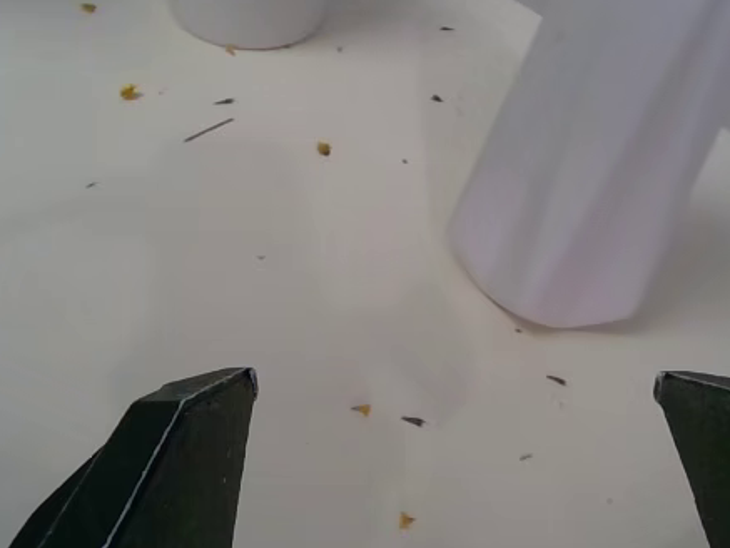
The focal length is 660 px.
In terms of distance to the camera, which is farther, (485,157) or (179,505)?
(485,157)

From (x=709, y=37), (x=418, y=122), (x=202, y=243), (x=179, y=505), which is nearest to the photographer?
(x=179, y=505)

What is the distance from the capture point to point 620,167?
7.30 inches

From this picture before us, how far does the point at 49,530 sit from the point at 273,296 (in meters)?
0.18

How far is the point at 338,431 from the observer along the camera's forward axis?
0.672 feet

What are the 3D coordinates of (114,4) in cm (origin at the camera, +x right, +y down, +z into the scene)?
(-12.1, -13.1, 33.7)

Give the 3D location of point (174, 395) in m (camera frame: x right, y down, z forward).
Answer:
(-0.024, 0.015, 0.084)

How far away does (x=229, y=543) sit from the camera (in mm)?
88

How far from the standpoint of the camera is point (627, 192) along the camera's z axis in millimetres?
193

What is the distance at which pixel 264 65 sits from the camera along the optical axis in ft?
1.06

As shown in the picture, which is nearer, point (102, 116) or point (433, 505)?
point (433, 505)

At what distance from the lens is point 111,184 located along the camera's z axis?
261 mm

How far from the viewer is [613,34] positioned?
167mm

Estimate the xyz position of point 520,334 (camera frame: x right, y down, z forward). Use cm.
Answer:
(5.7, 2.2, 23.7)

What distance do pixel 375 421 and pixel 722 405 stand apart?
0.14 meters

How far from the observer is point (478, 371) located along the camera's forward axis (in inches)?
8.89

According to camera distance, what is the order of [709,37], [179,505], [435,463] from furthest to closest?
[435,463] → [709,37] → [179,505]

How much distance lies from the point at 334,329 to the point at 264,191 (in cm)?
7.2

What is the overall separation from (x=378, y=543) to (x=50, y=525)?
5.39 inches

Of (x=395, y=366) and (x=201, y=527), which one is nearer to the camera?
(x=201, y=527)

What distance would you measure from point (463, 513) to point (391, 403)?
0.04m

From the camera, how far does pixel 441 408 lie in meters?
0.21

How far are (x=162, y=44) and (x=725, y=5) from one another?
24.9cm
